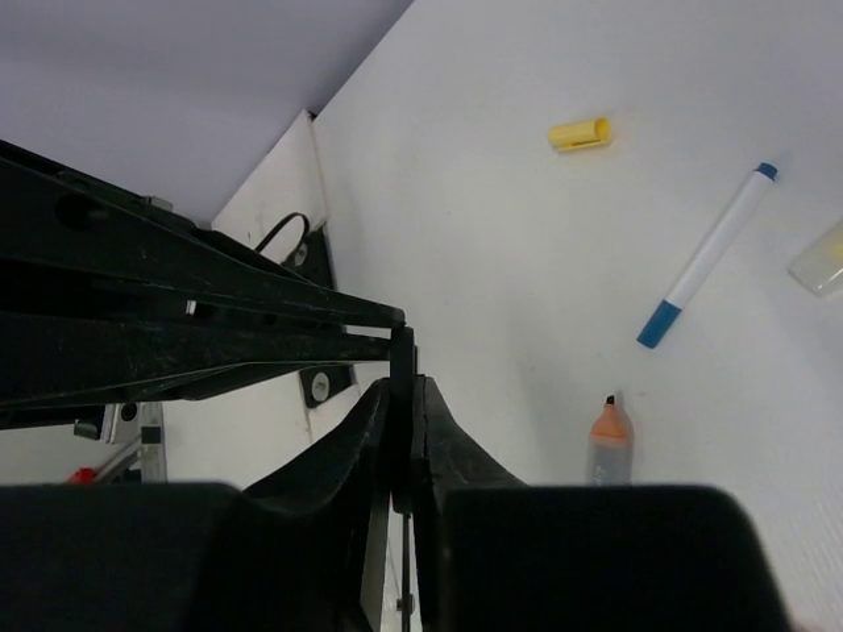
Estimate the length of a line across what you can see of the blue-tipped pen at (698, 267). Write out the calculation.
True size ≈ 12.3 cm
Edge pixels: (644, 346), (771, 164)
Size in the image = √((771 − 644)² + (346 − 164)²) = 222 px
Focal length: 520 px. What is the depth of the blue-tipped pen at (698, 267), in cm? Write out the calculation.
Depth = focal length × true size ÷ size in the image = 520 × 12.3 ÷ 222 = 28.8 cm
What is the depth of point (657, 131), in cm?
34.1
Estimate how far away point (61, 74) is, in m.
0.580
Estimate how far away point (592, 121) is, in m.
0.358
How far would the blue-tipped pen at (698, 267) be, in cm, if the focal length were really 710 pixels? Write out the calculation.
Depth = focal length × true size ÷ size in the image = 710 × 12.3 ÷ 222 = 39.3 cm
